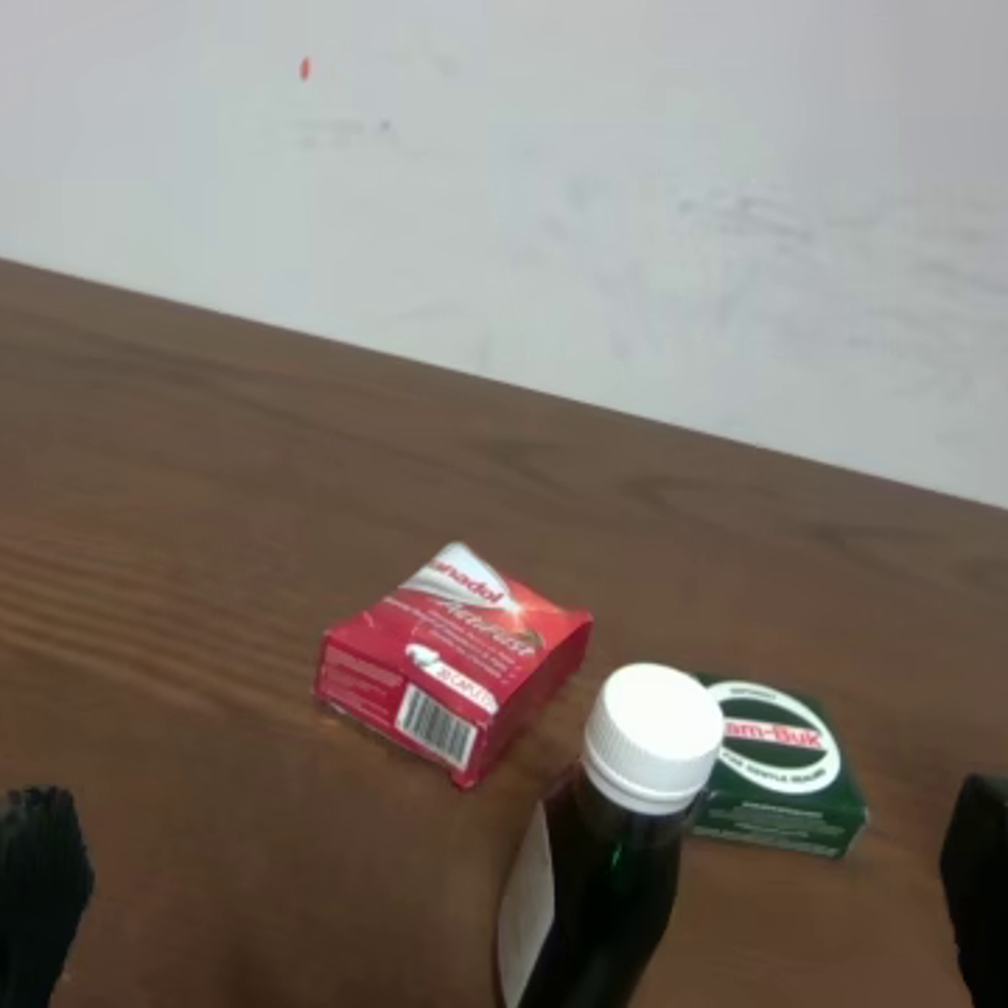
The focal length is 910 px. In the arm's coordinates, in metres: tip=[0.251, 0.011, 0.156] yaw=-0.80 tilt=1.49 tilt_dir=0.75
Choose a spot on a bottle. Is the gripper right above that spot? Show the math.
Bottle: at (614, 844)
Spot straight below the gripper: below the picture
Gap right in the picture ≈ 0.049 m
Gap up in the picture ≈ 0.075 m
Picture right, in the arm's axes = (cos(yaw), sin(yaw)) = (cos(-0.80), sin(-0.80)) = (0.697, -0.717)
Picture up, in the arm's axes = (-sin(yaw), cos(yaw)) = (0.717, 0.697)
Move = gap right * picture right + gap up * picture up = 0.049 * (0.697, -0.717) + 0.075 * (0.717, 0.697) = (0.088, 0.017) m
Goal = tip + move = (0.251, 0.011) + (0.088, 0.017) = (0.339, 0.028) m
Distance to move = sqrt(0.088^2 + 0.017^2) = 0.090 m
Lined up (within 0.02 m)? 0.090 >= 0.02, so no
